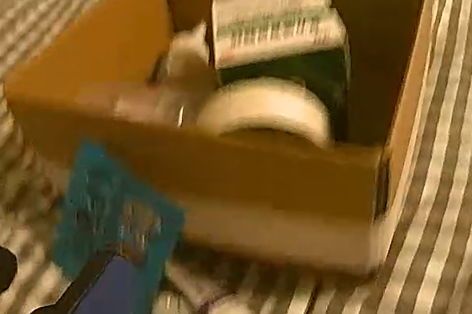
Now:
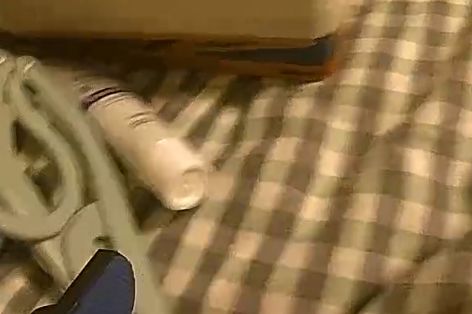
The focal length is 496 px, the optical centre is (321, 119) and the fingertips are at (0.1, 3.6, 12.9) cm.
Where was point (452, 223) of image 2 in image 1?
out of view
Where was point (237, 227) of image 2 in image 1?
out of view
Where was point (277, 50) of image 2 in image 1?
[339, 269]
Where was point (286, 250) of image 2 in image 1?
out of view
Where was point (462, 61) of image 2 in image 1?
out of view
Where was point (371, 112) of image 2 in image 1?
out of view
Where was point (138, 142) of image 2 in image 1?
out of view
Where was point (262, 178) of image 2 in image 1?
out of view
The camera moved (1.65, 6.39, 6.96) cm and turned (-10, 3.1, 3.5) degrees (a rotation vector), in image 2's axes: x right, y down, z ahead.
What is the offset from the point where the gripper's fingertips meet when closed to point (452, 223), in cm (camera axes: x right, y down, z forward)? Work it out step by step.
Match in image 1: out of view, so can't triangulate
Estimated depth ≈ 16.8 cm
Right of the camera ≈ 4.6 cm
Down from the camera ≈ 3.6 cm
From the fingertips = (right, down, depth) - fingertips = (4.6, 3.6, 16.8) - (0.1, 3.6, 12.9) = (4.5, 0.0, 3.9) cm
Is that point where the fingertips would close? no
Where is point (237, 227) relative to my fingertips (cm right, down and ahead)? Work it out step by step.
Match in image 1: out of view, so can't triangulate
Estimated depth ≈ 17.3 cm
Right of the camera ≈ -3.0 cm
Down from the camera ≈ 3.9 cm
From the fingertips = (right, down, depth) - fingertips = (-3.0, 3.9, 17.3) - (0.1, 3.6, 12.9) = (-3.1, 0.3, 4.4) cm
Is that point where the fingertips would close? no
